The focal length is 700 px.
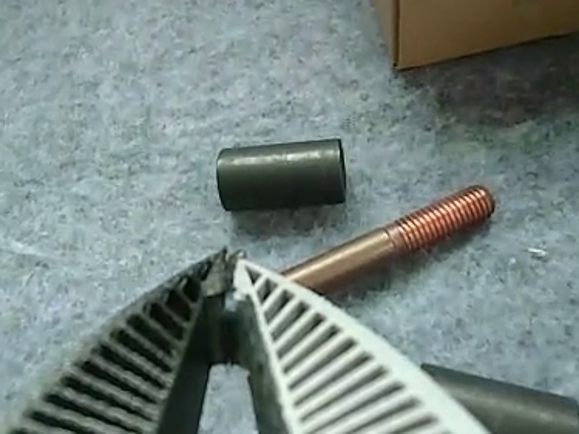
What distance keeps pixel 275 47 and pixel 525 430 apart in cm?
13.4

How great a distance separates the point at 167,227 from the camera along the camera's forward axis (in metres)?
0.20

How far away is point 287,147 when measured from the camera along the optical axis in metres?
0.19

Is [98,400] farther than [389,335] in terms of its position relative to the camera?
No

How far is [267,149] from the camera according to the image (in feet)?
0.62

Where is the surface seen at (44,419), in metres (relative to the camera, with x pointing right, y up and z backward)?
(-0.030, -0.024, -0.085)

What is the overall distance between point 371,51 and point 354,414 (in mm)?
149

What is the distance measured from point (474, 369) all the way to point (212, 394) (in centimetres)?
6.5

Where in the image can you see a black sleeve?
[281, 176]

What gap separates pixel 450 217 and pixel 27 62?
15.3cm

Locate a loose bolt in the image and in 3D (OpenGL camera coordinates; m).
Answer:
(394, 238), at (0.027, -0.005, -0.182)

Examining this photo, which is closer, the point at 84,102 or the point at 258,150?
the point at 258,150

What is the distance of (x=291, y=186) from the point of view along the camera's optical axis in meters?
0.19

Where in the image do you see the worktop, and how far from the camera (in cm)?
(8,25), 24.5 cm

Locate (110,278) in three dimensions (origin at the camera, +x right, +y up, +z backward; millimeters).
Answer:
(-51, -17, -198)

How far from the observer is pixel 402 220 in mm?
185

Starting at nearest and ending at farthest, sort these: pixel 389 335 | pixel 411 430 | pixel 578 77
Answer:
pixel 411 430
pixel 389 335
pixel 578 77

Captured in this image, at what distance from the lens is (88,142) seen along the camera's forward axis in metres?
0.22

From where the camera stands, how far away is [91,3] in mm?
243

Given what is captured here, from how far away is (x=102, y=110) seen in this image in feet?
0.73
